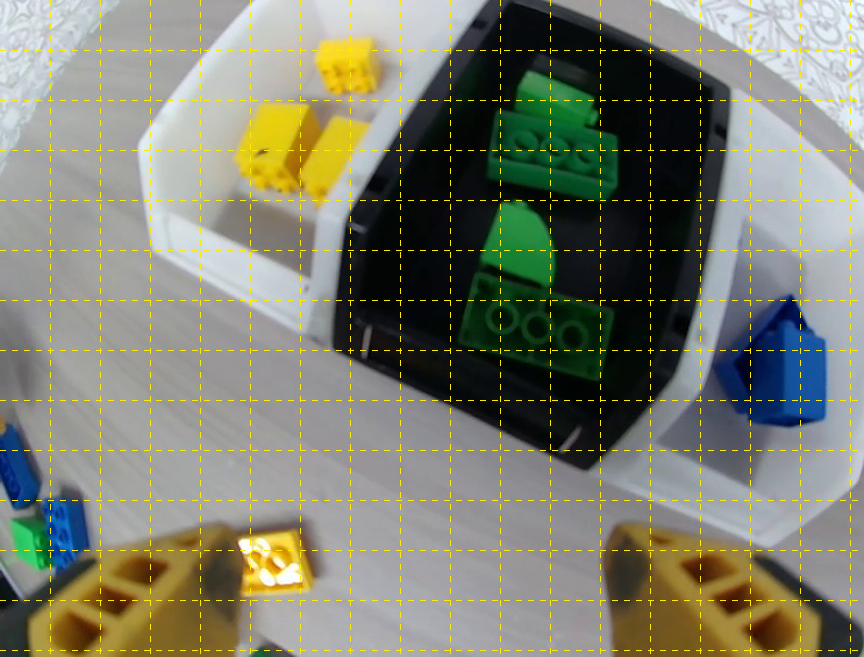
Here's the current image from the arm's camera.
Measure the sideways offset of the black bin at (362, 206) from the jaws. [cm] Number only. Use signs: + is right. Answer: -2.5
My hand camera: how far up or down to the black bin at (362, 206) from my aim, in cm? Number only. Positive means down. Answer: -5.4
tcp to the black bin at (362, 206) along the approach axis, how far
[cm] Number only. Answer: 9.3
